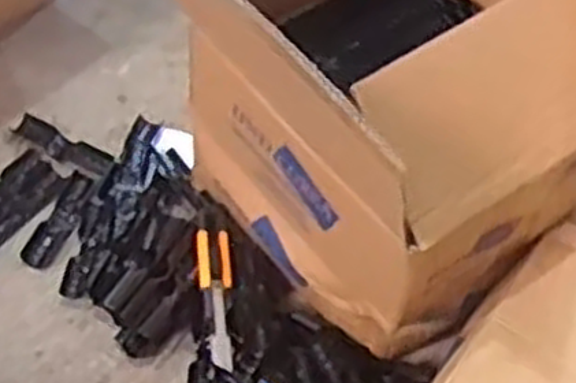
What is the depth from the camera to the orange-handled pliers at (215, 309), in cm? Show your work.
Edges: (220, 230), (224, 372)
Actual span parallel to the image plane: about 13.7 cm
Apparent span = sqrt((224 - 220)^2 + (372 - 230)^2) = 142 px
Focal length: about 1010 px
Depth = focal length * actual span / apparent span = 1010 * 13.7 / 142 = 97.4 cm
